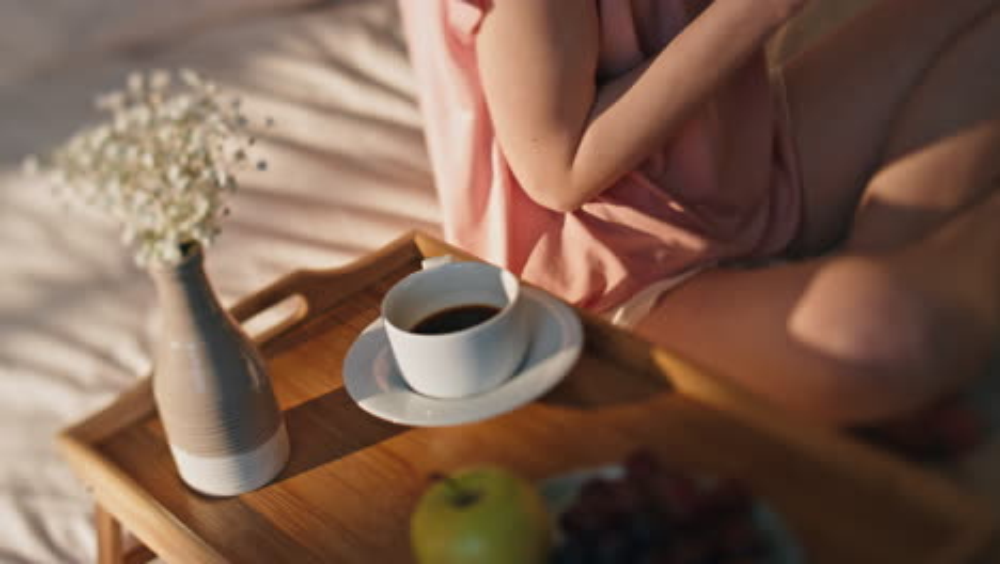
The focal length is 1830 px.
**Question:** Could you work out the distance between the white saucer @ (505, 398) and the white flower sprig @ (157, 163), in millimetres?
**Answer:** They're about 259 mm apart.

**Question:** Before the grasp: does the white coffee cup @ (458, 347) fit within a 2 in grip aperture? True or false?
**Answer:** False.

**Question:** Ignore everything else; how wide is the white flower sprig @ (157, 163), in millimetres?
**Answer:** Probably around 125 mm.

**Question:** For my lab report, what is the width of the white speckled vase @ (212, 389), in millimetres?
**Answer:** Roughly 71 mm.

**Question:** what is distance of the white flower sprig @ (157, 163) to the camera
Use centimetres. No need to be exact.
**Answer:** Around 107 cm.

